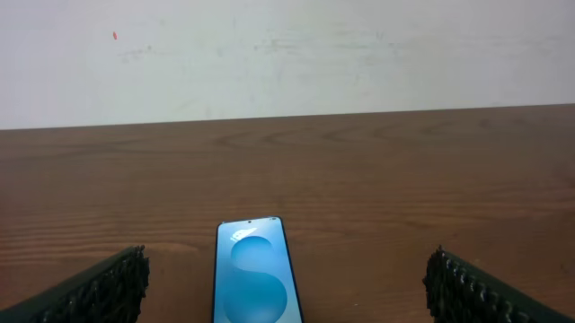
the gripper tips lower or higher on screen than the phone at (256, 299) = Higher
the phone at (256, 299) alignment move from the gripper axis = Left: 2.8 centimeters and down: 14.6 centimeters
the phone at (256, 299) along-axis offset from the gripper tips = 10.3 centimeters
